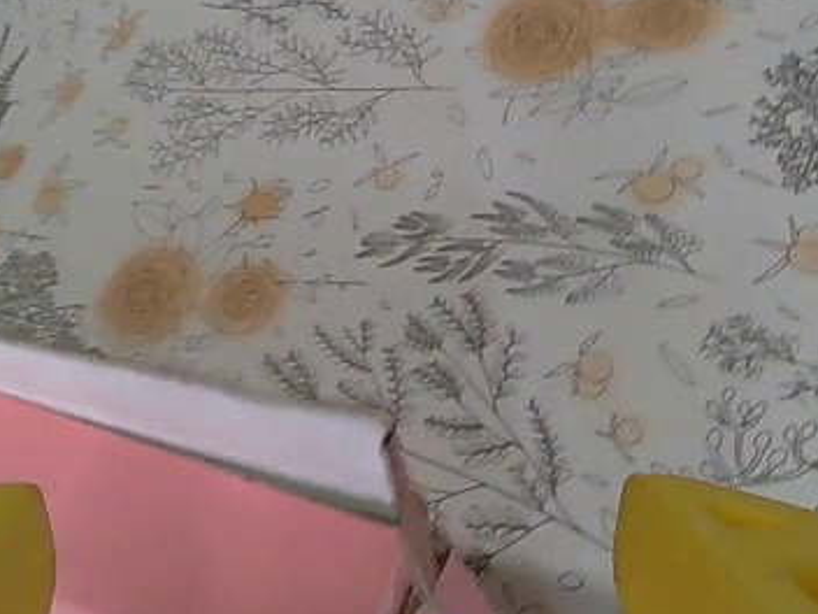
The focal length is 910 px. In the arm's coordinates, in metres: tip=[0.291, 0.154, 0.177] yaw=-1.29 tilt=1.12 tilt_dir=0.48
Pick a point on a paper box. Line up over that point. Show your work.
Paper box: pixel (247, 559)
Going straight down, the gripper lands at: (445, 597)
Gap right in the image ≈ -0.026 m
Gap up in the image ≈ 0.007 m
Image right, in the arm's axes = (cos(yaw), sin(yaw)) = (cos(-1.29), sin(-1.29)) = (0.277, -0.961)
Image up, in the arm's axes = (-sin(yaw), cos(yaw)) = (0.961, 0.277)
Move = gap right × image right + gap up × image up = -0.026 × (0.277, -0.961) + 0.007 × (0.961, 0.277) = (0.000, 0.027) m
Goal = tip + move = (0.291, 0.154) + (0.000, 0.027) = (0.291, 0.181) m
Distance to move = √(0.000² + 0.027²) = 0.027 m
Lined up to begin with (within 0.02 m)? 0.027 ≥ 0.02, so no
